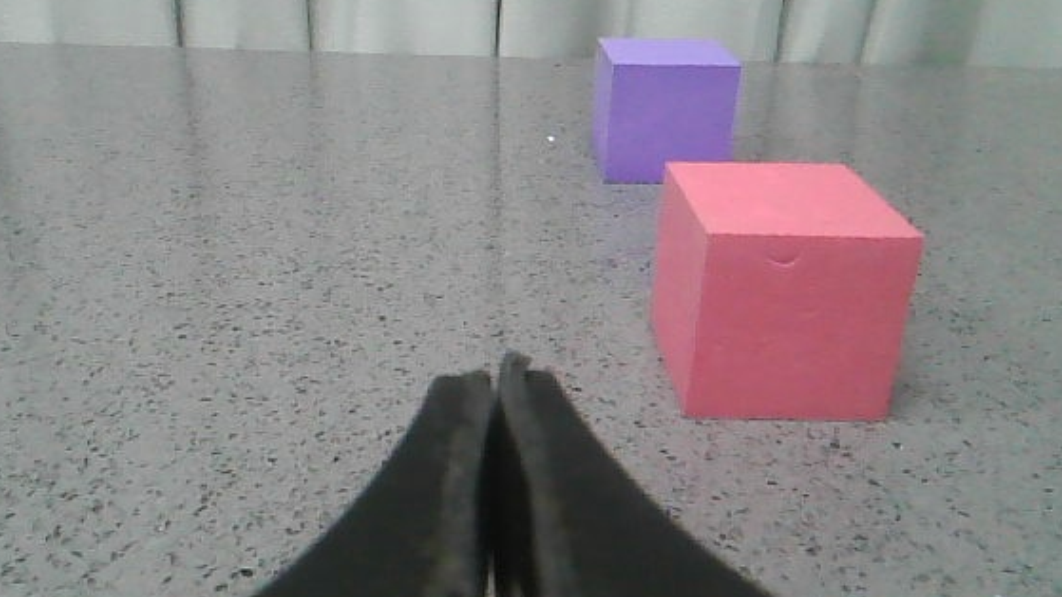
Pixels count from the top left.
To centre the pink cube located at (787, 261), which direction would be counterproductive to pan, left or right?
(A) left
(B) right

A

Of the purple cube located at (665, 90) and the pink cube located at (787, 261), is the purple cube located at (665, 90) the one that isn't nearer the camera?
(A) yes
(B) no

A

